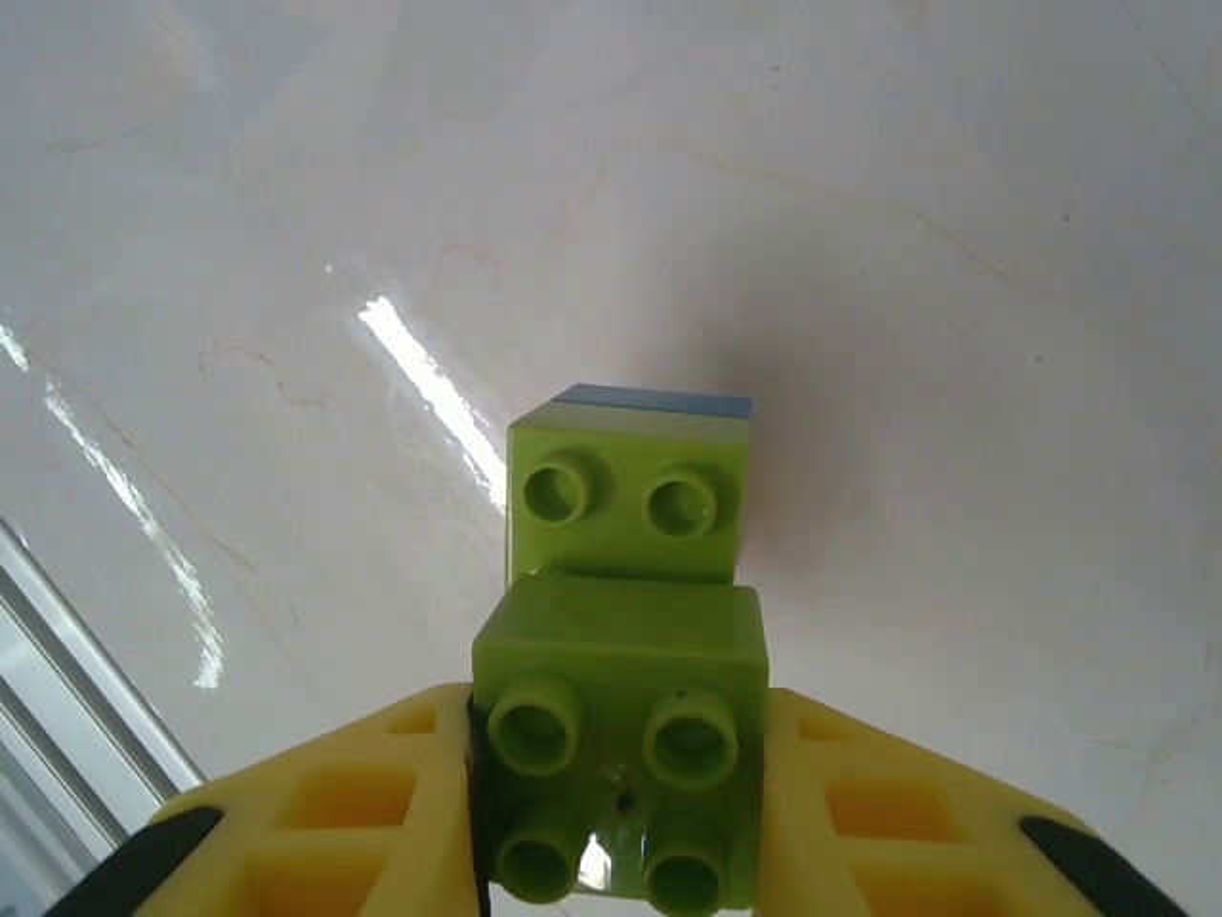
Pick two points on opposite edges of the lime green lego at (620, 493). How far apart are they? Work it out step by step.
Physical size ≈ 2.9 cm
Opposite edges: (510, 491), (741, 496)
Apparent size = √((741 - 510)² + (496 - 491)²) = 231 px
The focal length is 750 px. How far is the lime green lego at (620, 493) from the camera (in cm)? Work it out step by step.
Distance from the camera = focal length × physical size / apparent size = 750 × 2.9 / 231 = 9.4 cm
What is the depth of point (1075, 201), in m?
0.14
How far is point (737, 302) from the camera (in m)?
0.16
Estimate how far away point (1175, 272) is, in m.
0.14
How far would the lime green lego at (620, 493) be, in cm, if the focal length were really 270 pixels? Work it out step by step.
Distance from the camera = focal length × physical size / apparent size = 270 × 2.9 / 231 = 3.4 cm
